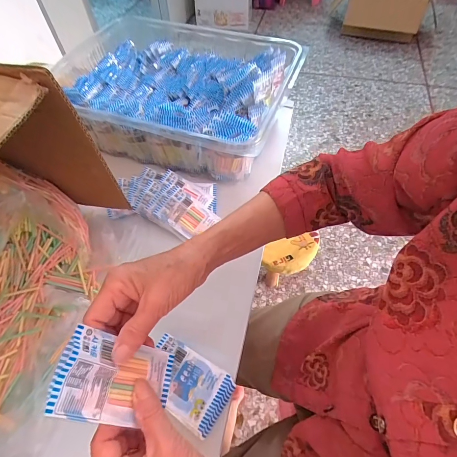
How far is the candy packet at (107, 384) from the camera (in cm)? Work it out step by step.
Edge pixels: (56, 365), (166, 401)
Real size ≈ 9.5 cm
Size in pixels = √((166 - 56)² + (401 - 365)²) = 116 px
Focal length ≈ 290 px
Distance from the camera = focal length × real size / size in pixels = 290 × 9.5 / 116 = 23.8 cm
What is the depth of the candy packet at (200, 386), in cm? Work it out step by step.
Edge pixels: (155, 343), (231, 396)
Real size ≈ 11.4 cm
Size in pixels = √((231 - 155)² + (396 - 343)²) = 93 px
Distance from the camera = focal length × real size / size in pixels = 290 × 11.4 / 93 = 35.5 cm
